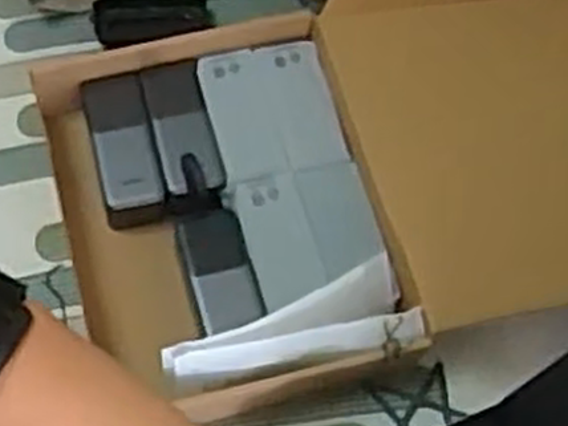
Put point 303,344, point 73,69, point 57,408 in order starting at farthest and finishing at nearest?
point 73,69 → point 303,344 → point 57,408

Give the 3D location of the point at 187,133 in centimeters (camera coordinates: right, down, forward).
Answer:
(-8.7, -7.2, 93.5)

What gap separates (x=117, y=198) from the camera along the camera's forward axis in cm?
90.3

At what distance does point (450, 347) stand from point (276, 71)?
0.963 feet

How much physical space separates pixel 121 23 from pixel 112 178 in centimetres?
19.6

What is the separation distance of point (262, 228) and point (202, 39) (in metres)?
0.186

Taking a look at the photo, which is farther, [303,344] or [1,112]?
[1,112]

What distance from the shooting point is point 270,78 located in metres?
0.968

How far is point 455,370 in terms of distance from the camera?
2.979ft

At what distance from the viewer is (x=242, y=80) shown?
0.957 metres

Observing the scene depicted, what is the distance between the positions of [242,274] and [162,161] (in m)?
0.130

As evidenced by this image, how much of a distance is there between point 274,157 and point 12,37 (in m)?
0.306

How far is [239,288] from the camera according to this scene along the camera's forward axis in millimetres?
881

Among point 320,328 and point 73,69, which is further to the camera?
point 73,69

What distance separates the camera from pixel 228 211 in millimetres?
889

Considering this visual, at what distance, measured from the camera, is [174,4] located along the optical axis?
1026 mm

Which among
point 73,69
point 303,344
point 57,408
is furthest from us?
point 73,69

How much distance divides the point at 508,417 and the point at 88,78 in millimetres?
465

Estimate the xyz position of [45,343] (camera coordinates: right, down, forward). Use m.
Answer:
(-0.079, 0.043, 0.341)

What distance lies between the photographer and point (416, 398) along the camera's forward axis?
90.6 centimetres

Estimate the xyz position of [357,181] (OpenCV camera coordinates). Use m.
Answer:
(0.064, -0.028, 0.930)

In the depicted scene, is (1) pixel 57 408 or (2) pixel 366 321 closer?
(1) pixel 57 408

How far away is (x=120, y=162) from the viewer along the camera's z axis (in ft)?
3.009
